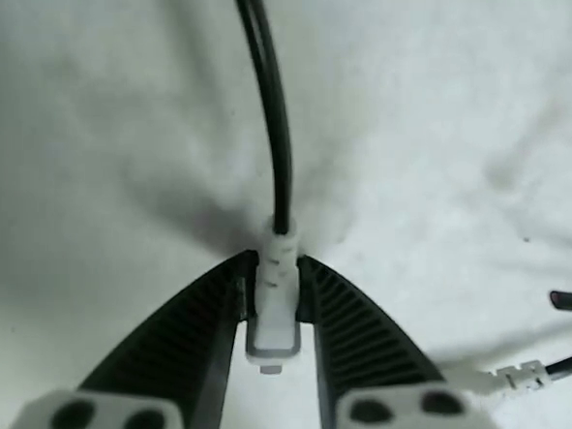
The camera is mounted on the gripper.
The camera is separated from the white two-prong plug located at (274, 300) by 4.7 inches.
In this photo, of the point at (54, 53) and the point at (22, 225), the one closer to the camera is the point at (54, 53).
Of the point at (105, 10) and the point at (282, 301), the one sitting further away is the point at (282, 301).
The distance from the camera to the point at (86, 401) comes out to 3.0 inches.
The distance from the camera to the point at (375, 237) comes out to 4.8 inches.
Measured from the camera, the point at (158, 343) is 3.7 inches away.
Between the point at (86, 401) and the white two-prong plug located at (274, 300), the distance is 2.2 inches.
